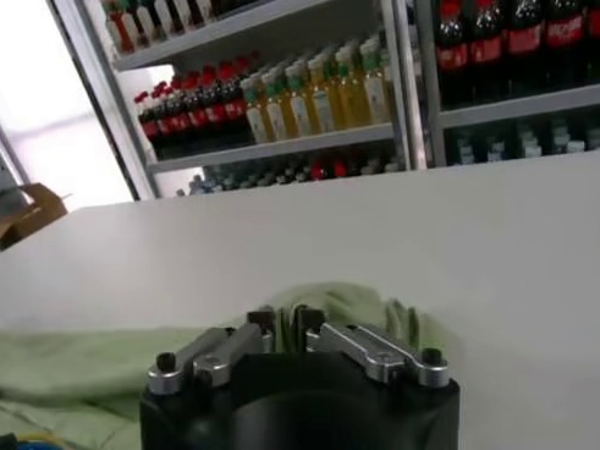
Which is nearer in depth, the point at (372, 159) or the shirt @ (27, 360)?
shirt @ (27, 360)
the point at (3, 240) or the point at (583, 136) nearer to camera
point at (583, 136)
How far is the point at (583, 136) from the shirt @ (27, 360), in cm? Number only.
126.2
